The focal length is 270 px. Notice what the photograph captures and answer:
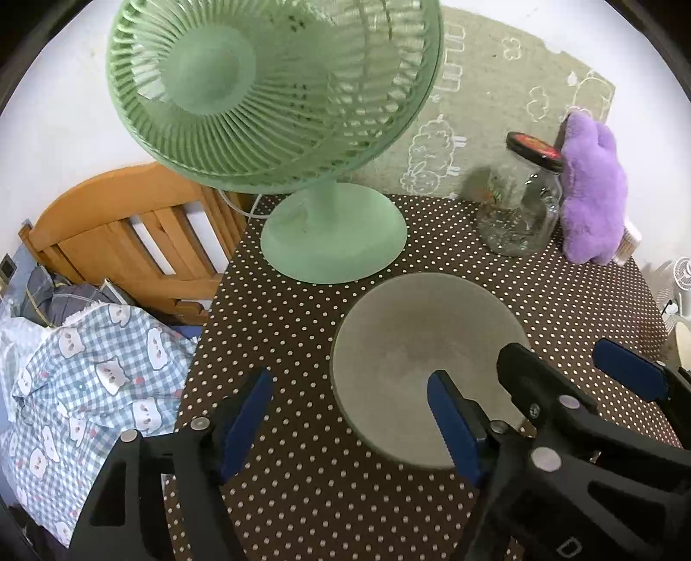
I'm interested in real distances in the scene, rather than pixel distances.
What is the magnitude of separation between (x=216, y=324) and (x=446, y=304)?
0.207 metres

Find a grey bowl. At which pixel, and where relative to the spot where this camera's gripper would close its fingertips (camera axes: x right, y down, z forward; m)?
(415,345), offset (0.048, -0.002, 0.052)

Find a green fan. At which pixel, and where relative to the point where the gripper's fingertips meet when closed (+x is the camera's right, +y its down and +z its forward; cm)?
(302, 130), offset (-2.2, -12.0, -1.8)

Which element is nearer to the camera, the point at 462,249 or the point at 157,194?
the point at 462,249

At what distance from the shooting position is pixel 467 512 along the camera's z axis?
5.28 inches

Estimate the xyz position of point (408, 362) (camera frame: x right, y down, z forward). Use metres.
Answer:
(0.043, 0.044, 0.181)

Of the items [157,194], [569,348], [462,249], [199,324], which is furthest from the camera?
[199,324]

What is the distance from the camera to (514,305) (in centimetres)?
23.9

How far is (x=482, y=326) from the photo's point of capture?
0.544 feet

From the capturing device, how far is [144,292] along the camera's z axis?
556 mm

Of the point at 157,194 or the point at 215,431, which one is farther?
the point at 157,194

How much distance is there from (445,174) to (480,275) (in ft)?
0.538

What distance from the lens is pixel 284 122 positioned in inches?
4.20

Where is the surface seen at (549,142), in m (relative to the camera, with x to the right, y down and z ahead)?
(0.290, -0.227, 0.247)

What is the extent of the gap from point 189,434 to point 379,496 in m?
0.147

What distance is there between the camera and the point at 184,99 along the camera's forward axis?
0.274ft

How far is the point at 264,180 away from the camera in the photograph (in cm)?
15.2

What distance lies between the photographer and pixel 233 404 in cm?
8.3

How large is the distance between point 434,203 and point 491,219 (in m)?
0.100
